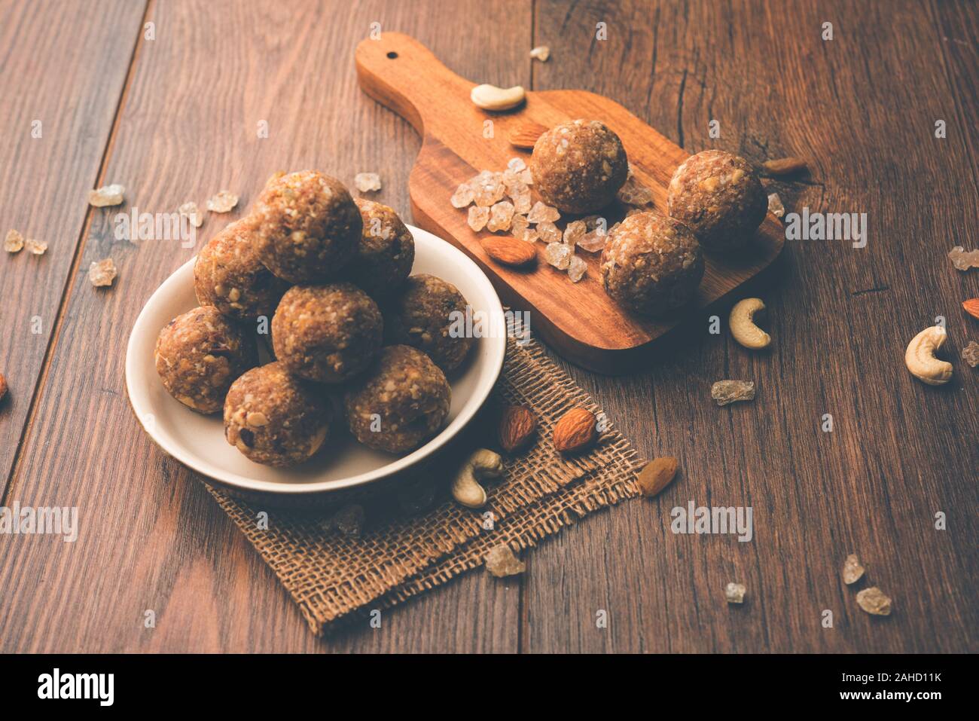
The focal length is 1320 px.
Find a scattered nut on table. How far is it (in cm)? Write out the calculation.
Pixel: (474, 475)
Edge pixels: (460, 502), (492, 450)
Size in pixels = √((492 - 460)² + (502 - 450)²) = 61 px
Actual size ≈ 2.5 cm
Depth = focal length × actual size / size in pixels = 1320 × 2.5 / 61 = 54.1 cm
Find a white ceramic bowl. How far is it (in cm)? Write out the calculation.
Pixel: (340, 449)
Edge pixels: (140, 423), (504, 352)
Size in pixels = √((504 - 140)² + (423 - 352)²) = 371 px
Actual size ≈ 15.2 cm
Depth = focal length × actual size / size in pixels = 1320 × 15.2 / 371 = 54.1 cm
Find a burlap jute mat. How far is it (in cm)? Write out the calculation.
Pixel: (446, 525)
Edge pixels: (285, 584), (617, 431)
Size in pixels = √((617 - 285)² + (584 - 431)²) = 366 px
Actual size ≈ 15.2 cm
Depth = focal length × actual size / size in pixels = 1320 × 15.2 / 366 = 54.8 cm
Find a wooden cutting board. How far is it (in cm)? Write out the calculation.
Pixel: (473, 153)
Edge pixels: (358, 47), (678, 320)
Size in pixels = √((678 - 358)² + (320 - 47)²) = 421 px
Actual size ≈ 20.6 cm
Depth = focal length × actual size / size in pixels = 1320 × 20.6 / 421 = 64.6 cm
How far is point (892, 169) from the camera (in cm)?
66.3
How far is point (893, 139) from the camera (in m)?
0.675
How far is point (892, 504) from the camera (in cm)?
55.5
